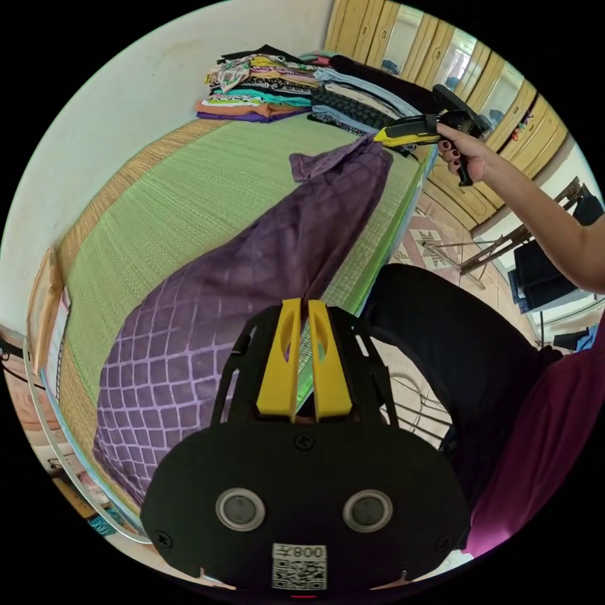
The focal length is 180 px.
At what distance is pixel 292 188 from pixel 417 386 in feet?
4.34

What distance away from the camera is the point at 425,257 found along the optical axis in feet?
4.14

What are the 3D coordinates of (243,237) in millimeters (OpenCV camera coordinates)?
(-134, -154, 352)

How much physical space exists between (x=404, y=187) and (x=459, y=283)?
136.5cm

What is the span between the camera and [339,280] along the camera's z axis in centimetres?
34.8

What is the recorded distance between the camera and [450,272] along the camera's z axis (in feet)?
4.18

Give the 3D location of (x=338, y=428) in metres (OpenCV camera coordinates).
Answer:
(0.011, 0.040, 0.051)

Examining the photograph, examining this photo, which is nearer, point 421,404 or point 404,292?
point 404,292

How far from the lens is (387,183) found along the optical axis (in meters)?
0.46

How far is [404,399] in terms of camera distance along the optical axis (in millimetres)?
1005

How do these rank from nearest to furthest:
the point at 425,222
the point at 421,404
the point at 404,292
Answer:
1. the point at 404,292
2. the point at 421,404
3. the point at 425,222

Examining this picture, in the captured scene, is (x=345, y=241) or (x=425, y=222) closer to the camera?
(x=345, y=241)

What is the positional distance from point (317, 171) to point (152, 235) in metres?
0.49

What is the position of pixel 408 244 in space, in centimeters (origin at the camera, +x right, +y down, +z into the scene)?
(84.3, -53.1, 126.3)

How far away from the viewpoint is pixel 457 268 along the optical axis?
128.7 centimetres

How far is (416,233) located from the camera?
1313 mm

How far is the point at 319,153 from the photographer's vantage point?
486mm

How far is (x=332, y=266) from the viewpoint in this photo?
33.9cm

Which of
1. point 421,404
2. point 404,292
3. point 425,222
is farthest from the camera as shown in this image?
point 425,222

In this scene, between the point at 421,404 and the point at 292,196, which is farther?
the point at 421,404

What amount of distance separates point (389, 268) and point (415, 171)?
56.5cm

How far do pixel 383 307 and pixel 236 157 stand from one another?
66.4cm

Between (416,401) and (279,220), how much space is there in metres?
1.35
